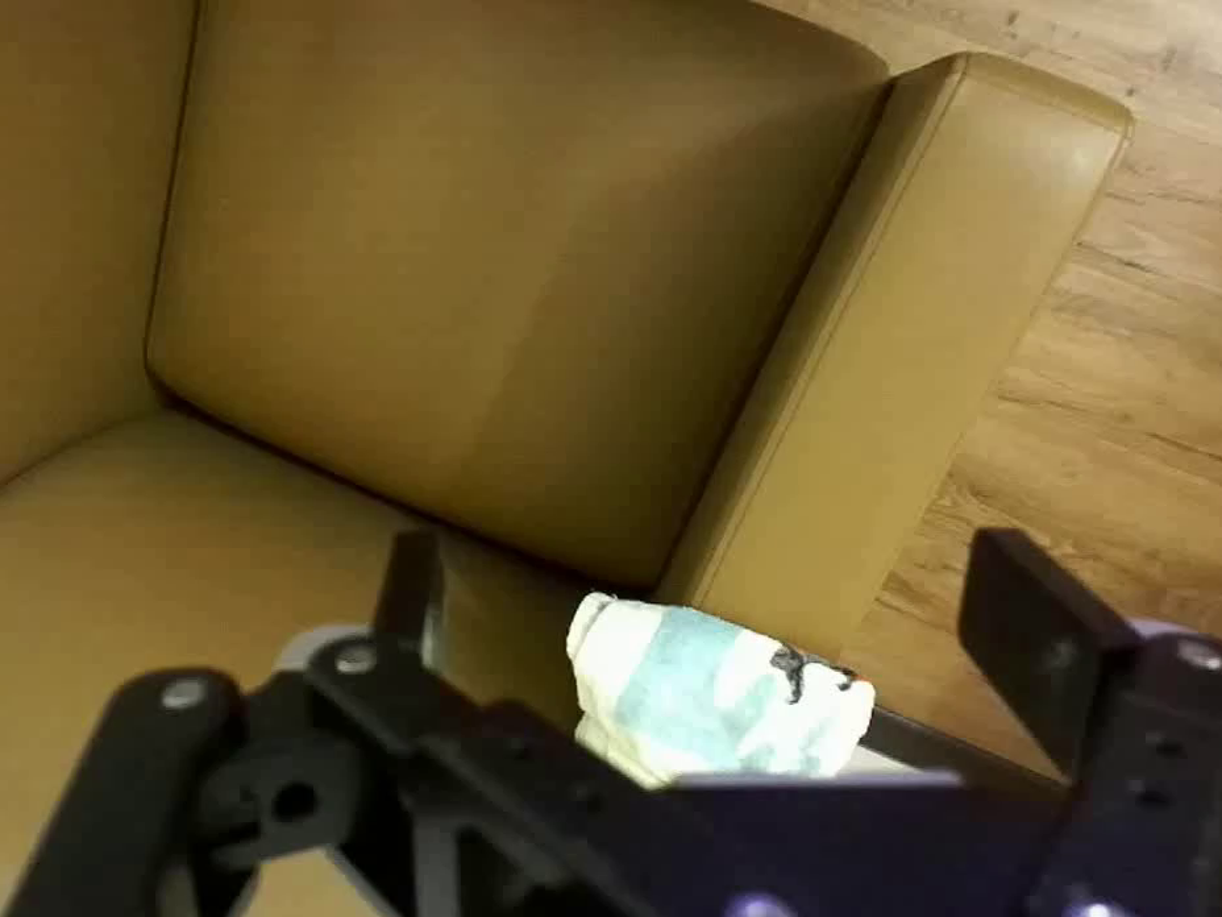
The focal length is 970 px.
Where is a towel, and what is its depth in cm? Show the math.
Location: (717, 685)
Edges: (575, 681), (867, 727)
Size in pixels = √((867 − 575)² + (727 − 681)²) = 296 px
Actual size ≈ 18.0 cm
Depth = focal length × actual size / size in pixels = 970 × 18.0 / 296 = 59.0 cm
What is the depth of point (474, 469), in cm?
87.7
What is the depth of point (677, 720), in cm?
59.7
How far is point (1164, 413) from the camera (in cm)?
115.4
